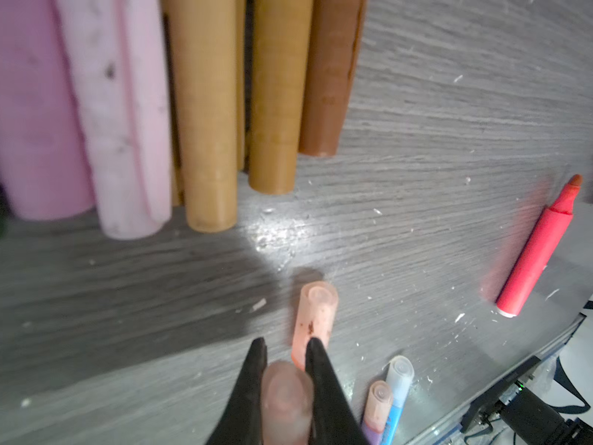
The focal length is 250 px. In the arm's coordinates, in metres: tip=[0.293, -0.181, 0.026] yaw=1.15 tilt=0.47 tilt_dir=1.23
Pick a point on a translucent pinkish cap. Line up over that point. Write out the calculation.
Translucent pinkish cap: at (285, 396)
Spot straight below the gripper: (268, 329)
Gap right in the picture ≈ -0.009 m, ignoring height (the point only appears right of the landing spot because of the viewpoint)
Gap up in the picture ≈ 0.013 m, ignoring height (the point only appears below the landing spot because of the viewpoint)
Picture right, in the arm's axes = (cos(yaw), sin(yaw)) = (cos(1.15), sin(1.15)) = (0.408, 0.913)
Picture up, in the arm's axes = (-sin(yaw), cos(yaw)) = (-0.913, 0.408)
Move = gap right × picture right + gap up × picture up = -0.009 × (0.408, 0.913) + 0.013 × (-0.913, 0.408) = (-0.016, -0.003) m
New position = tip + move = (0.293, -0.181) + (-0.016, -0.003) = (0.277, -0.184) m
Distance to move = √((-0.016)² + (-0.003)²) = 0.016 m
Lined up before the move (within 0.02 m)? 0.016 < 0.02, so yes
